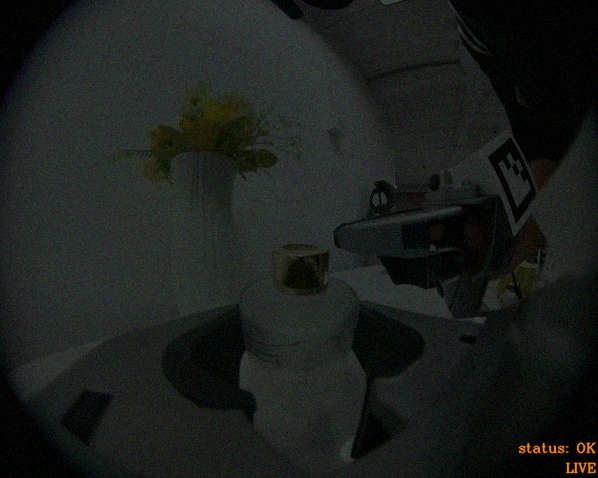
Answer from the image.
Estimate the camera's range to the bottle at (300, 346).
The depth is 5.3cm.

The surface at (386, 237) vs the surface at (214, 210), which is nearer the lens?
Should be the surface at (386, 237).

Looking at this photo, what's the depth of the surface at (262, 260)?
I'd say 34.0cm.

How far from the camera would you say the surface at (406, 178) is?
425.6cm or so.

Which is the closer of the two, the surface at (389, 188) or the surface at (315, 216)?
The surface at (315, 216) is closest.

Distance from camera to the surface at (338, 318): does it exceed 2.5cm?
yes

